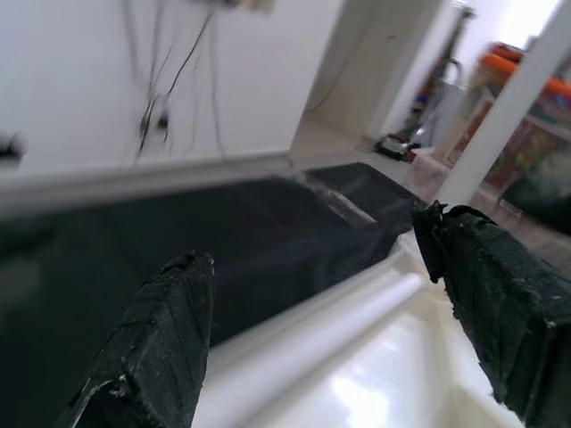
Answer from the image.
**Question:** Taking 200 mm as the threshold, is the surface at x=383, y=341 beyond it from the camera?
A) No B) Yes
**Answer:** B

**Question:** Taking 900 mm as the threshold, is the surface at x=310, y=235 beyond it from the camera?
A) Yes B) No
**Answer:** B

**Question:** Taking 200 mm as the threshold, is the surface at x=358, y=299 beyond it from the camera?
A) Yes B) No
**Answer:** A

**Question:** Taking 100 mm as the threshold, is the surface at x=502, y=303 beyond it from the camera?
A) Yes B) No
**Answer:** B

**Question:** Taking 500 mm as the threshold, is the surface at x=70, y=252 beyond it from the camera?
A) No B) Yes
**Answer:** A

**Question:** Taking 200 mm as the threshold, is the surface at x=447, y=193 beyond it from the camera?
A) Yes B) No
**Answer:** A

